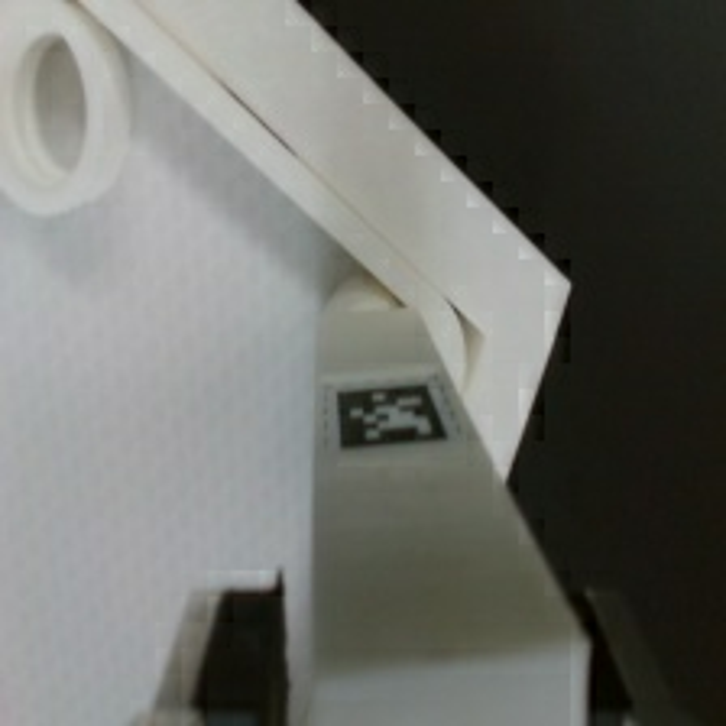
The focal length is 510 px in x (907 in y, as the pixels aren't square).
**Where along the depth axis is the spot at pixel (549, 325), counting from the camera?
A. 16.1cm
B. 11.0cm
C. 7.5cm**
A.

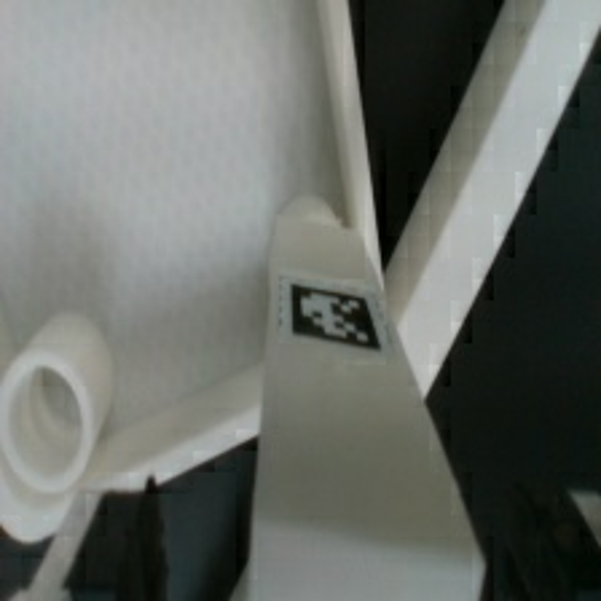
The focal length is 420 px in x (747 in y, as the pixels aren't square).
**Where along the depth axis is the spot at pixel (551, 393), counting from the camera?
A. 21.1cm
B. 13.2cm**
A.

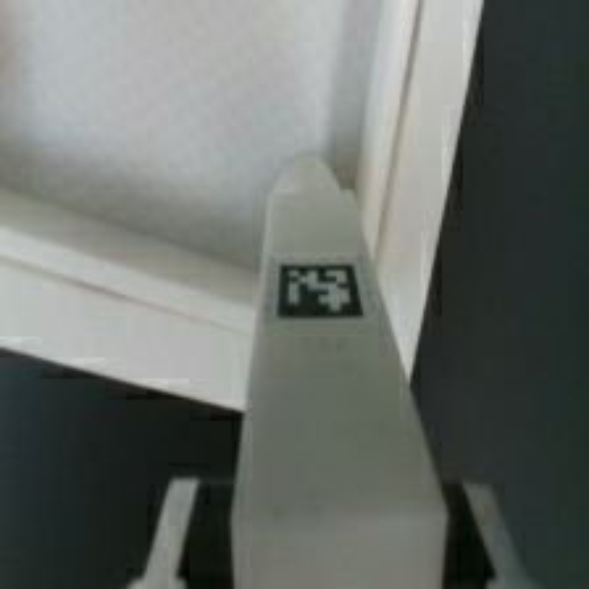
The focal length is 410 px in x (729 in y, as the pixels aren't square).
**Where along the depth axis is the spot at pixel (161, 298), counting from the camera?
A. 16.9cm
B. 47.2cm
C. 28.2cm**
A.

